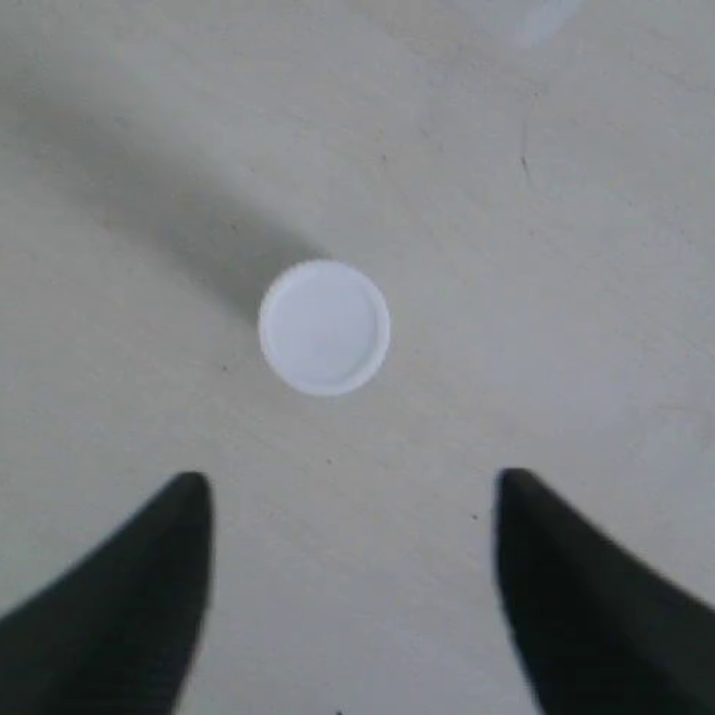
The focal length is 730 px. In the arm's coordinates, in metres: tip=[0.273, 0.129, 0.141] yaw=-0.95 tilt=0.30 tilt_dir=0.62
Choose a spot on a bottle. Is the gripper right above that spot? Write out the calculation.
Bottle: at (323, 326)
Spot straight below the gripper: (350, 392)
Offset right in the picture: about -0.008 m
Offset up in the picture: about 0.028 m
Picture right, in the arm's axes = (cos(yaw), sin(yaw)) = (cos(-0.95), sin(-0.95)) = (0.582, -0.813)
Picture up, in the arm's axes = (-sin(yaw), cos(yaw)) = (0.813, 0.582)
Move = offset right * picture right + offset up * picture up = -0.008 * (0.582, -0.813) + 0.028 * (0.813, 0.582) = (0.018, 0.023) m
Goal = tip + move = (0.273, 0.129) + (0.018, 0.023) = (0.291, 0.152) m
Distance to move = sqrt(0.018^2 + 0.023^2) = 0.029 m
Lined up (within 0.02 m)? 0.029 >= 0.02, so no
